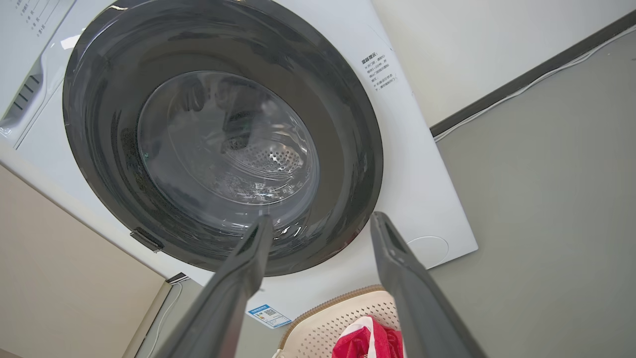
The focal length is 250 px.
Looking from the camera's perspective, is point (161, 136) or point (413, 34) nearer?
point (161, 136)

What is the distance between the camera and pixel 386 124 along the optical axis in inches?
14.74

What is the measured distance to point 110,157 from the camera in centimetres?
39.3

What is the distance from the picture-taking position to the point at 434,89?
0.825 metres

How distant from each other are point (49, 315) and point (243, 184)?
51.26 inches

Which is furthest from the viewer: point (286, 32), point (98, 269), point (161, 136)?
point (98, 269)

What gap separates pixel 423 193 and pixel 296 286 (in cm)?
36.5

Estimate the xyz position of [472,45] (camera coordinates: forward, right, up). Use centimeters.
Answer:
(73.9, 47.8, 47.3)

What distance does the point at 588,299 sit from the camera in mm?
356

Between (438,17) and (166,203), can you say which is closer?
(166,203)

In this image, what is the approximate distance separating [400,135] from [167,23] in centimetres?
34.2

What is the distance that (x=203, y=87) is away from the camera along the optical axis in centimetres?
36.1

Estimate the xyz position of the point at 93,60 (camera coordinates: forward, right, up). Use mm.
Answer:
(302, -294, 180)

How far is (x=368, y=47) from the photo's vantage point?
1.043 feet

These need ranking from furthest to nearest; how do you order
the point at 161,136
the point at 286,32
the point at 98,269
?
the point at 98,269
the point at 161,136
the point at 286,32

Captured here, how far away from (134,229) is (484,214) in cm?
76.1

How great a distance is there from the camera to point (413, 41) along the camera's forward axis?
2.441 feet

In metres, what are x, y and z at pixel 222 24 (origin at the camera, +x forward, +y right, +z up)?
(0.277, -0.111, 0.201)

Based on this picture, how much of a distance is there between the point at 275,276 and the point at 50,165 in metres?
0.469

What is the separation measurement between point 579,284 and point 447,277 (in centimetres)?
21.5

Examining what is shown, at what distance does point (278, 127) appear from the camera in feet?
1.347

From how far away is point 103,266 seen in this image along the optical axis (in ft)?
4.121

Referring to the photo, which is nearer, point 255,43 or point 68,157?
point 255,43
